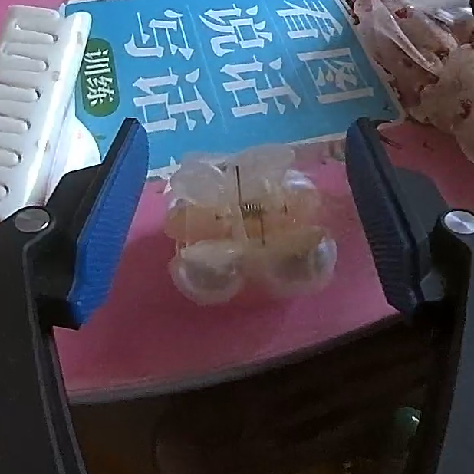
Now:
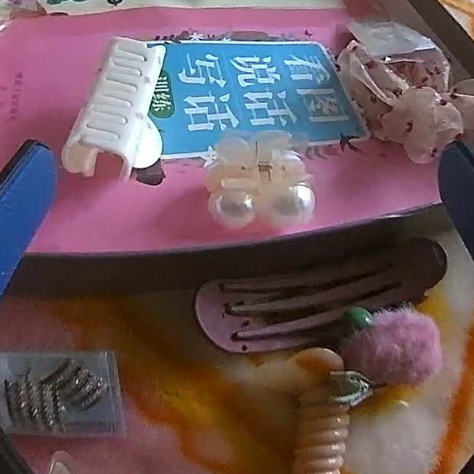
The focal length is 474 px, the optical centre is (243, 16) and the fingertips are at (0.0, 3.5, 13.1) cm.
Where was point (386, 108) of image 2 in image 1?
[427, 77]
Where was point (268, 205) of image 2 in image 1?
[263, 268]
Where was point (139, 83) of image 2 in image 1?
[44, 84]
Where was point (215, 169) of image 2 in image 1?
[177, 212]
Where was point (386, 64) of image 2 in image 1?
[428, 15]
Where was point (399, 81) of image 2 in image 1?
[443, 36]
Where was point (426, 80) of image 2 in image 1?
out of view
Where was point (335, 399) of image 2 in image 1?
out of view
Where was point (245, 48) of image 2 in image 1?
out of view
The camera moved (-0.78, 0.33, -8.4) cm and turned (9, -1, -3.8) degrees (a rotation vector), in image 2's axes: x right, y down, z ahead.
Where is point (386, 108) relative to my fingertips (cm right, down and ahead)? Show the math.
In image 1: (427, 77)
Lens distortion: large, but it has little effect on this depth
With the camera's turn undone = (427, 77) rotated by (-9, 1, 3.8) degrees = (436, 169)
Parallax in y = 169 − 108 = 61 px
Pixels from centre = 169 − 16 = 153 px
Depth = (focal length × move down − pixels from centre × move ahead) / parallax = (474 × 0.33 − 153 × (-8.4)) / 61 = (156.42 − (-1285.2)) / 61 = 1441.62 / 61 = 23.6 cm
Right of the camera ≈ 7.4 cm
Down from the camera ≈ 4.9 cm
Offset = (right, down, depth) − fingertips = (7.4, 4.9, 23.6) − (0.0, 3.5, 13.1) = (7.4, 1.4, 10.5) cm
Is that point where the fingertips would close? no
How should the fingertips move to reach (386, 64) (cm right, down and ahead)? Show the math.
In image 1: (428, 15)
Lens distortion: large, but it has little effect on this depth
With the camera's turn undone = (428, 15) rotated by (-9, 1, 3.8) degrees = (437, 103)
Parallax in x = 437 − 386 = 51 px
Pixels from centre = 437 − 243 = 194 px
Depth = (focal length × move right − pixels from centre × move ahead) / parallax = (474 × (-0.78) − 194 × (-8.4)) / 51 = (-369.72 − (-1629.6)) / 51 = 1259.88 / 51 = 24.7 cm
Right of the camera ≈ 7.8 cm
Down from the camera ≈ 2.6 cm
Offset = (right, down, depth) − fingertips = (7.8, 2.6, 24.7) − (0.0, 3.5, 13.1) = (7.8, -0.9, 11.6) cm
Is that point where the fingertips would close? no
